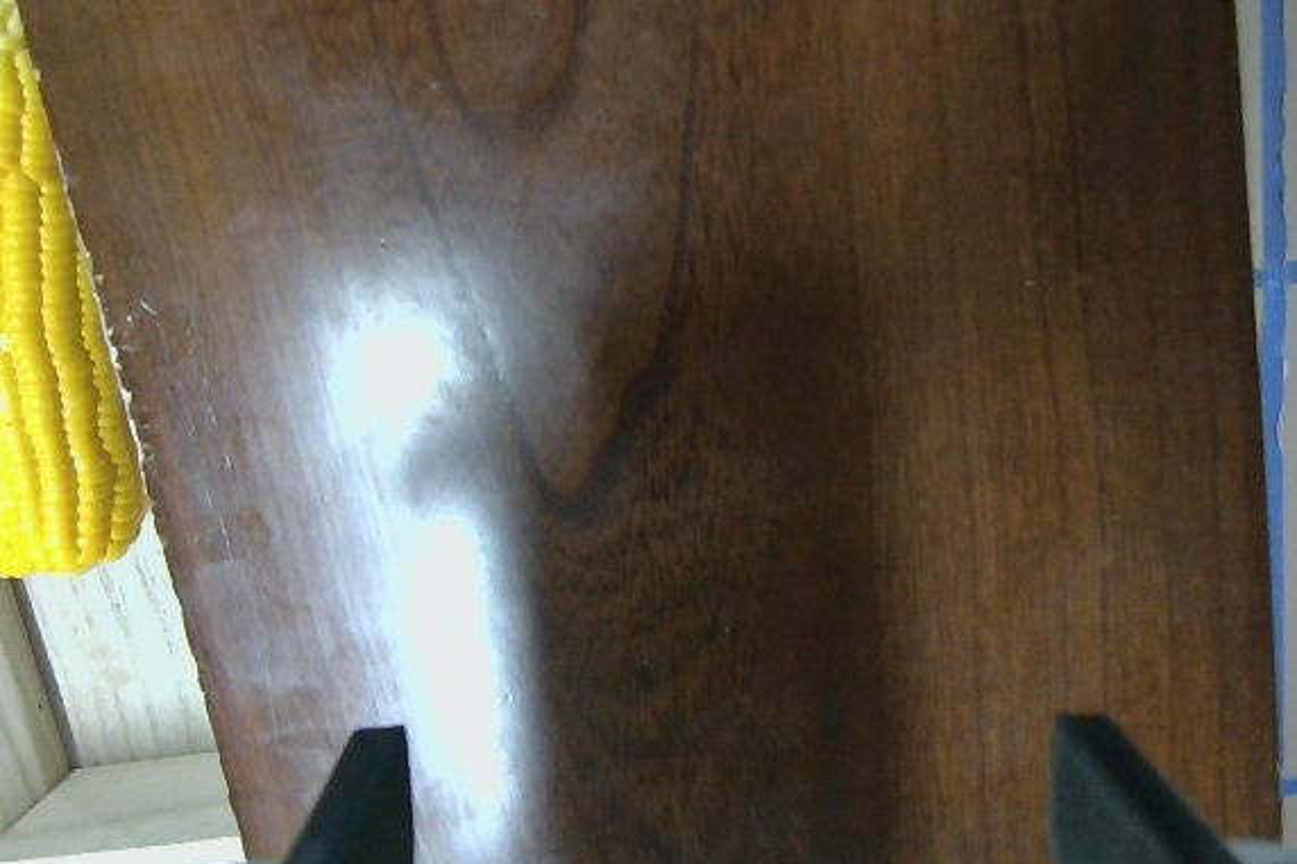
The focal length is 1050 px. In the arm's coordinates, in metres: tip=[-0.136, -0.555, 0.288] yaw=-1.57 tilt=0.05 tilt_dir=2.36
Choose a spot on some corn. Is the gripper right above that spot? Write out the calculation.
Corn: at (41, 443)
Going straight down, the gripper lands at: (708, 557)
Error right in the image: about -0.186 m
Error up in the image: about 0.020 m
Image right, in the arm's axes = (cos(yaw), sin(yaw)) = (cos(-1.57), sin(-1.57)) = (0.001, -1.000)
Image up, in the arm's axes = (-sin(yaw), cos(yaw)) = (1.000, 0.001)
Move = error right * image right + error up * image up = -0.186 * (0.001, -1.000) + 0.020 * (1.000, 0.001) = (0.020, 0.186) m
Target = tip + move = (-0.136, -0.555) + (0.020, 0.186) = (-0.116, -0.369) m
Length of the move = sqrt(0.020^2 + 0.186^2) = 0.187 m
Lined up (within 0.02 m)? 0.187 >= 0.02, so no
